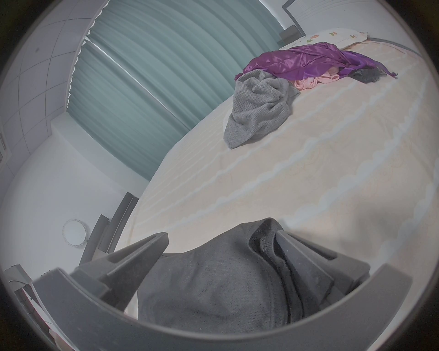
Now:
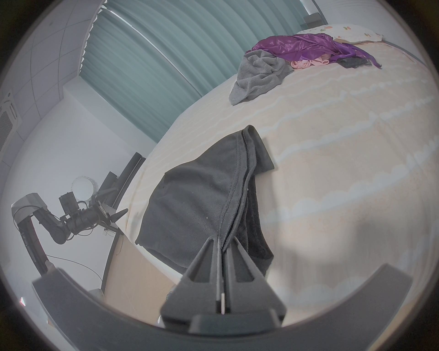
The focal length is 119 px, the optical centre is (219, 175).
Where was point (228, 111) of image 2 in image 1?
[226, 158]
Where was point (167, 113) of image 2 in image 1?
[156, 150]
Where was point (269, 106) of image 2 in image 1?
[296, 156]
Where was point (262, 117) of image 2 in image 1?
[293, 180]
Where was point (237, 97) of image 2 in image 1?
[236, 137]
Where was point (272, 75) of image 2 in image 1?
[281, 103]
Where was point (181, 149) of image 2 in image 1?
[172, 211]
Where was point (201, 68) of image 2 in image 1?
[185, 101]
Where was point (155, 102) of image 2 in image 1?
[143, 139]
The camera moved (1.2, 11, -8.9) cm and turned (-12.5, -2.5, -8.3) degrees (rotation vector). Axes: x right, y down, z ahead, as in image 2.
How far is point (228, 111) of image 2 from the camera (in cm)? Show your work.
Same point in image 1: (226, 158)
Lens distortion: too large to triangulate
Estimated depth ≈ 35.6 cm
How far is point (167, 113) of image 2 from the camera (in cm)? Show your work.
Same point in image 1: (156, 150)
Lens distortion: too large to triangulate
Estimated depth ≈ 180.2 cm
